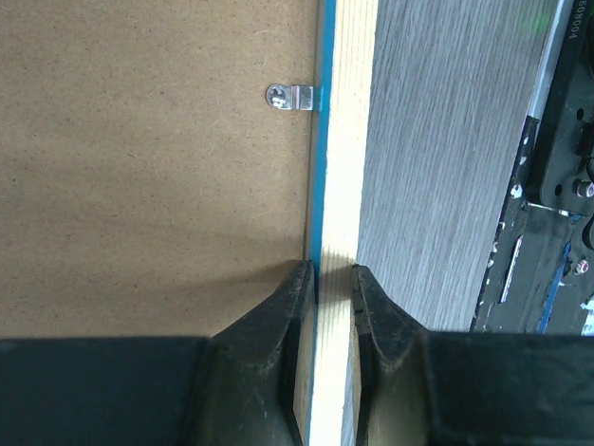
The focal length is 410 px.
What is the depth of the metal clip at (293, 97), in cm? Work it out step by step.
Physical span ~ 1.6 cm
Edges: (266, 96), (314, 98)
Apparent span = sqrt((314 - 266)**2 + (98 - 96)**2) = 48 px
Depth = focal length * physical span / apparent span = 410 * 1.6 / 48 = 13.7 cm
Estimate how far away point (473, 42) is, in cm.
17.7
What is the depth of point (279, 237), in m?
0.144
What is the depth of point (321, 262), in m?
0.147
